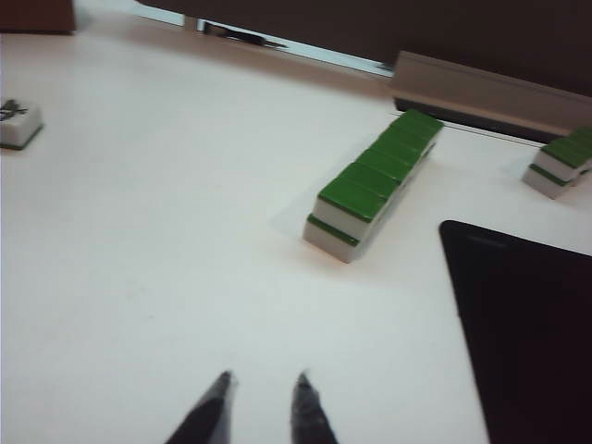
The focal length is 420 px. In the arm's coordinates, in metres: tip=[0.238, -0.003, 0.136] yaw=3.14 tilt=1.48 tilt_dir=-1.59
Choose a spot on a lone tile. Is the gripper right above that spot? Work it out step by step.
Lone tile: at (18, 123)
Spot straight below the gripper: below the image
Gap right in the image ≈ -0.202 m
Gap up in the image ≈ 0.249 m
Image right, in the arm's axes = (cos(yaw), sin(yaw)) = (cos(3.14), sin(3.14)) = (-1.000, 0.002)
Image up, in the arm's axes = (-sin(yaw), cos(yaw)) = (-0.002, -1.000)
Move = gap right · image right + gap up · image up = -0.202 · (-1.000, 0.002) + 0.249 · (-0.002, -1.000) = (0.202, -0.249) m
Goal = tip + move = (0.238, -0.003) + (0.202, -0.249) = (0.440, -0.252) m
Distance to move = √(0.202² + (-0.249)²) = 0.321 m
Lined up (within 0.02 m)? 0.321 ≥ 0.02, so no
